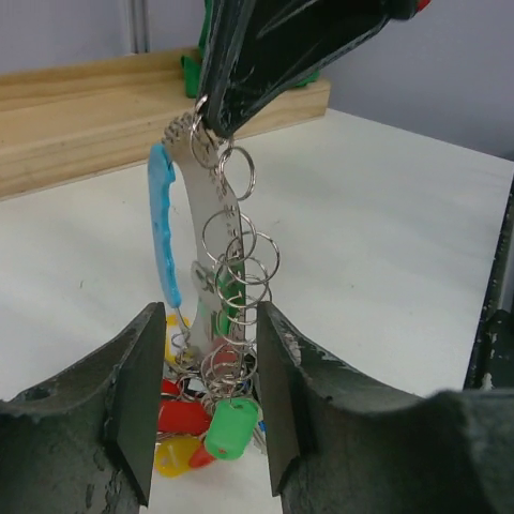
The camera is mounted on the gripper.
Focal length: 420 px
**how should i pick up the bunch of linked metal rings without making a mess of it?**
grip one of the top rings firmly and lift slowly so the rest hangs freely without snagging.

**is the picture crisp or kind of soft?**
a bit soft and grainy

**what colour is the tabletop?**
the tabletop is white.

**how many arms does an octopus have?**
eight arms

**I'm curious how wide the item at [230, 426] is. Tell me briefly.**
That'd be about 22 millimeters.

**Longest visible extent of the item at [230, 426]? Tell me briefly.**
Maybe 32 millimeters.

